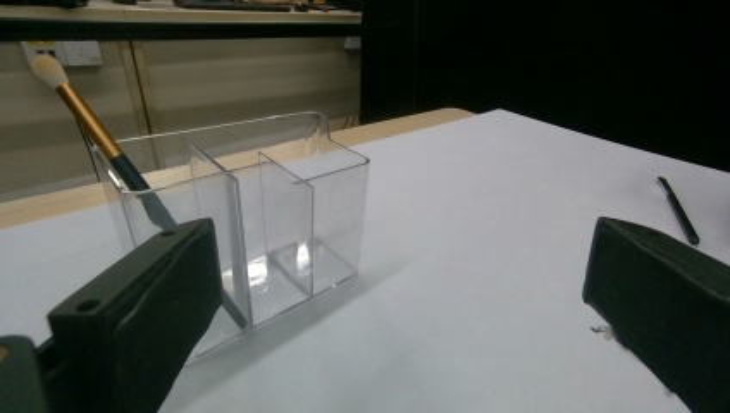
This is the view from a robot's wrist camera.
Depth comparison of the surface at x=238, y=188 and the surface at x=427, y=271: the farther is the surface at x=427, y=271.
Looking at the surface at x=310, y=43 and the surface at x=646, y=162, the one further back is the surface at x=310, y=43.
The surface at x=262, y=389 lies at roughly eighteen centimetres from the camera.
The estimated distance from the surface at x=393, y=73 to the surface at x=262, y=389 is one hundred fifty centimetres.
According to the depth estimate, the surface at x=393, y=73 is one hundred fifty-three centimetres from the camera.
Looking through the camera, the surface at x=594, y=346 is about twenty-two centimetres away.
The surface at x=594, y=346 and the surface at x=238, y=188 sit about twenty-two centimetres from each other.
